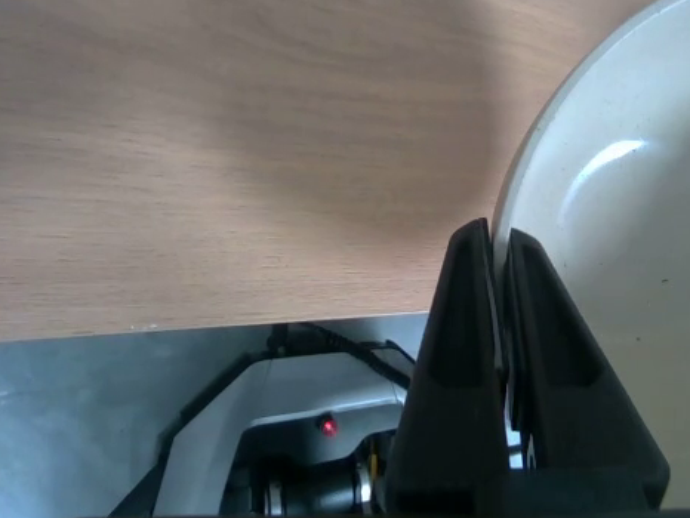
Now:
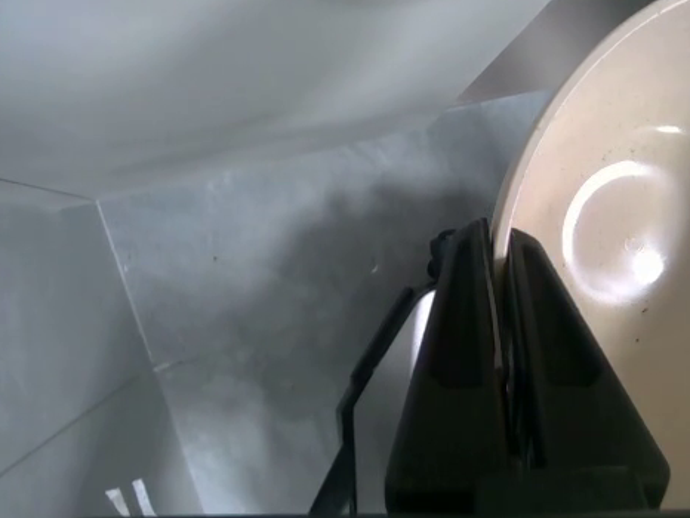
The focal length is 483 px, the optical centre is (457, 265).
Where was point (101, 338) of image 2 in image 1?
out of view
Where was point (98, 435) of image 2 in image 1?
out of view
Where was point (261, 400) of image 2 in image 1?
[88, 438]
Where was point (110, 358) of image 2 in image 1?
out of view
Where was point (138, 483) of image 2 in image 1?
out of view
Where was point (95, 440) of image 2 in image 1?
out of view
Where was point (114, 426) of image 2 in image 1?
out of view
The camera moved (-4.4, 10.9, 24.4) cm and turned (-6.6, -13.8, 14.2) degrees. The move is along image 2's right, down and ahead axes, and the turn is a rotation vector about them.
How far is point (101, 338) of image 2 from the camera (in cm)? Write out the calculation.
Match in image 1: out of view, so can't triangulate
Depth ≈ 53.5 cm
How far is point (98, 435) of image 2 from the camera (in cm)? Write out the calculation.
Match in image 1: out of view, so can't triangulate
Depth ≈ 47.9 cm
